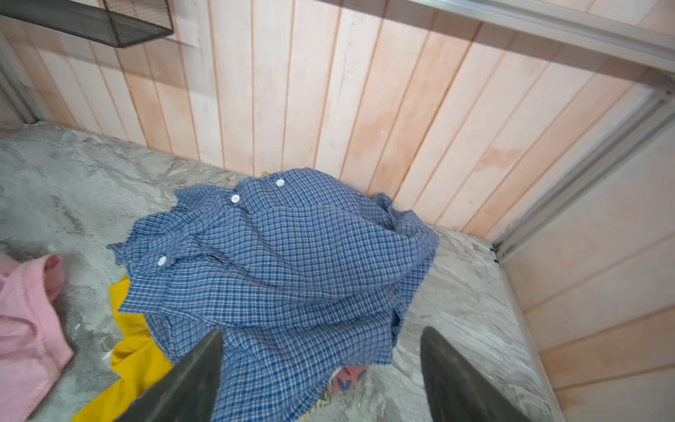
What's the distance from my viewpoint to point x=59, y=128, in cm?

around 55.9 cm

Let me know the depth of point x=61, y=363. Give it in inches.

around 11.3 in

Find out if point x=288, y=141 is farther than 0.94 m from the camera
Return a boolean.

false

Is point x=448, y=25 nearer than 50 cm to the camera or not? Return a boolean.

true

